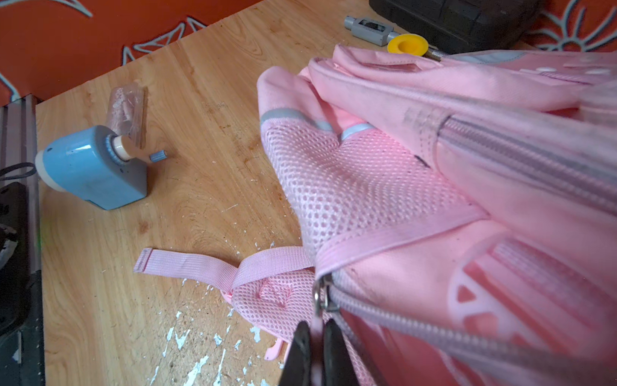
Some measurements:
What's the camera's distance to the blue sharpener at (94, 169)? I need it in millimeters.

Roughly 275mm.

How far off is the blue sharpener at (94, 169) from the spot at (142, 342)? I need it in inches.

Roughly 6.8in.

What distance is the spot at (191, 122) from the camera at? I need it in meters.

Roughly 0.391m.

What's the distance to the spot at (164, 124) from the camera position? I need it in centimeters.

Roughly 39.5cm.

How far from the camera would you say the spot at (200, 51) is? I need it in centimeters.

Roughly 47.8cm.

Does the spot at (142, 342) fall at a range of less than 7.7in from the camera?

No.

